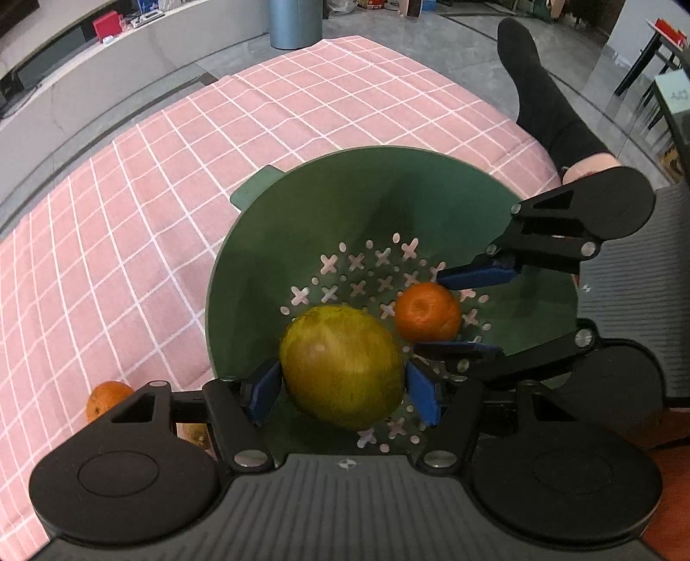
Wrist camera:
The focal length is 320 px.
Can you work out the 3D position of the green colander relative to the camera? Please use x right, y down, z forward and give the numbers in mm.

(-12, -54, 201)

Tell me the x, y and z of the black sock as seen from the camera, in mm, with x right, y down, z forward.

(240, -239, 283)

